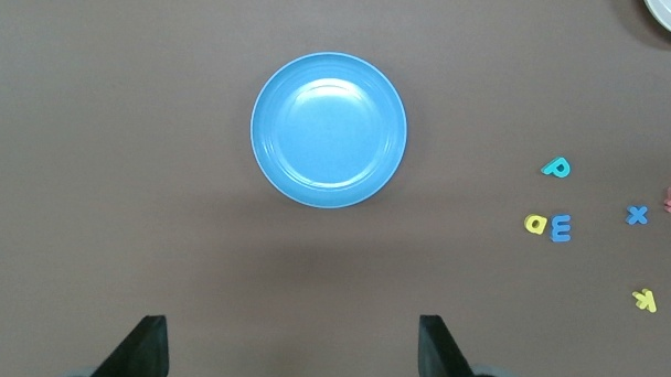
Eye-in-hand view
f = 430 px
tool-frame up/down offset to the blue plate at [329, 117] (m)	0.087 up
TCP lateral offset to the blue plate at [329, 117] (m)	0.020 right
